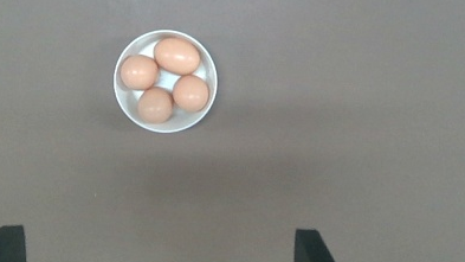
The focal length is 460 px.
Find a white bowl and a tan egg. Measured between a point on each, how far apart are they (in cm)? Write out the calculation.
White bowl: at (142, 46), depth ~ 55.3 cm
Tan egg: at (189, 89), depth ~ 53.1 cm
Gap across the image ~ 7.6 cm
Depth gap = 55.3 - 53.1 = 2.2 cm
Total distance = sqrt(gap across the image**2 + depth gap**2) = sqrt(7.6**2 + 2.2**2) = 7.9 cm
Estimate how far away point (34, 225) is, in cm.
60.0
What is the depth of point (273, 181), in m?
0.591
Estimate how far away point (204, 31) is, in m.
0.568
